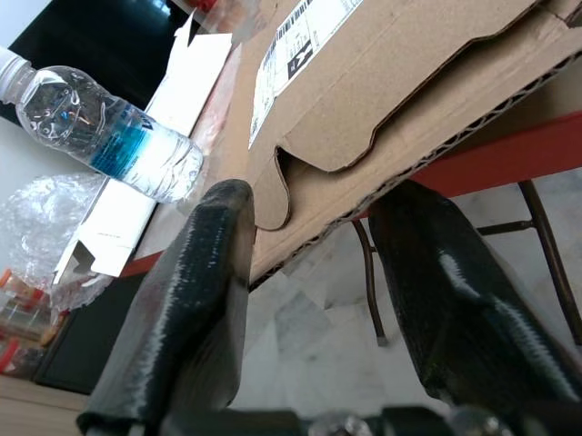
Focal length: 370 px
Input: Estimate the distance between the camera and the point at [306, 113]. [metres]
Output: 0.11
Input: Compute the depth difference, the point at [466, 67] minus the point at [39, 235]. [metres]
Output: -0.34
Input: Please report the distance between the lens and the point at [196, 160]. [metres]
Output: 0.31
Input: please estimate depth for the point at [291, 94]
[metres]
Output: 0.14
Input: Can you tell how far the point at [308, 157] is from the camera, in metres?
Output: 0.11
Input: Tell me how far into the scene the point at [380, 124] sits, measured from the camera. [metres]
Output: 0.10
